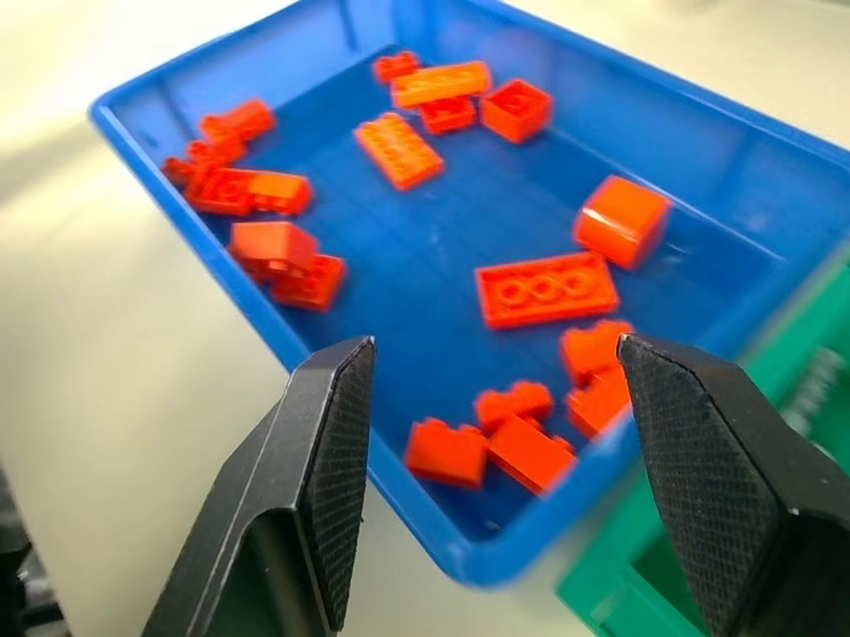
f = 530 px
Q: How much does the orange brick near column 438, row 82 measure along its longest side? I need it in centimetres.
A: 6.2
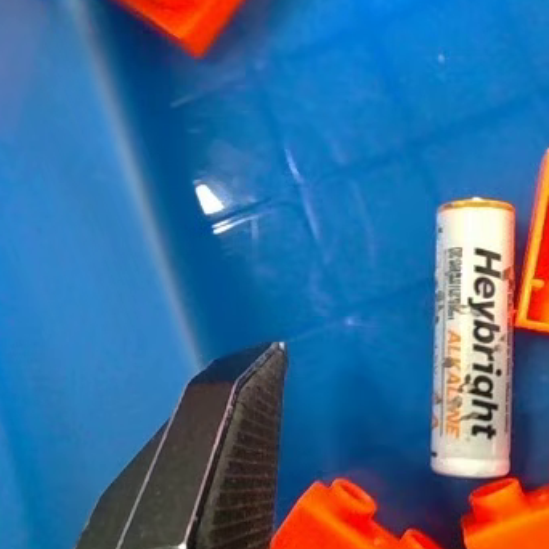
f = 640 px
Q: How much does the white battery near column 471, row 437 measure along its longest side? I need it in centimetres.
A: 5.0
